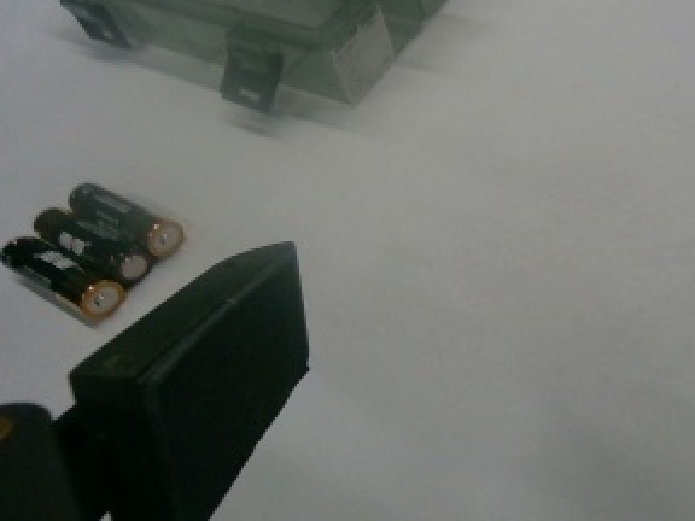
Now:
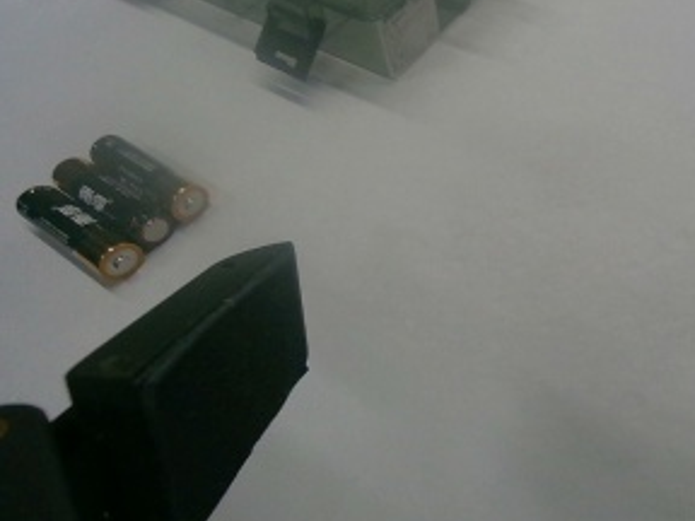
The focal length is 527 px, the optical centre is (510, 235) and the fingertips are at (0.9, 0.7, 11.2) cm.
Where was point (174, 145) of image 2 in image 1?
[147, 186]
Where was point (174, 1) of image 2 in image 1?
[144, 54]
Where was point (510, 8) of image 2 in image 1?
[460, 27]
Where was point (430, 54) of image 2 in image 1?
[388, 77]
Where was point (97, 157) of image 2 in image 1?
[75, 205]
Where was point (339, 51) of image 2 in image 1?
[299, 83]
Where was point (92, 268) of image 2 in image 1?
[75, 309]
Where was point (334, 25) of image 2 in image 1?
[292, 59]
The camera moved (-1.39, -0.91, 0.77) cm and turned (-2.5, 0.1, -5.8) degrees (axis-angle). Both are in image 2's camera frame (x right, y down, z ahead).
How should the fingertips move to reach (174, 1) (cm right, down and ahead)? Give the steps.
In image 1: (144, 54)
Lens distortion: small, but the parallax is too slight for a reliable depth
Estimated depth ≈ 26.2 cm
Right of the camera ≈ -16.9 cm
Down from the camera ≈ -11.8 cm
From the fingertips = (right, down, depth) − fingertips = (-16.9, -11.8, 26.2) − (0.9, 0.7, 11.2) = (-17.8, -12.5, 15.0) cm
Is that point where the fingertips would close? no
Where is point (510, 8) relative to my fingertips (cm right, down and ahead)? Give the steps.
In image 1: (460, 27)
Lens distortion: small
Corrected for the turn = (460, 27) rotated by (2.5, -0.1, 5.8) degrees = (481, -4)
Shift in x = 481 − 510 = -29 px
Pixels from centre = 481 − 510 = -29 px
Depth = (focal length × move right − pixels from centre × move ahead) ÷ shift = (527 × (-1.39) − (-29) × 0.77) ÷ (-29) = (-732.53 − (-22.33)) ÷ (-29) = -710.2 ÷ (-29) = 24.5 cm
Right of the camera = (x − centre x) × depth ÷ focal length = (510 − 510) × 24.5 ÷ 527 = 0.0 cm
Down from the camera = (y − centre y) × depth ÷ focal length = (8 − 235) × 24.5 ÷ 527 = -10.6 cm
From the fingertips = (right, down, depth) − fingertips = (0.0, -10.6, 24.5) − (0.9, 0.7, 11.2) = (-0.9, -11.3, 13.3) cm
Is that point where the fingertips would close? no
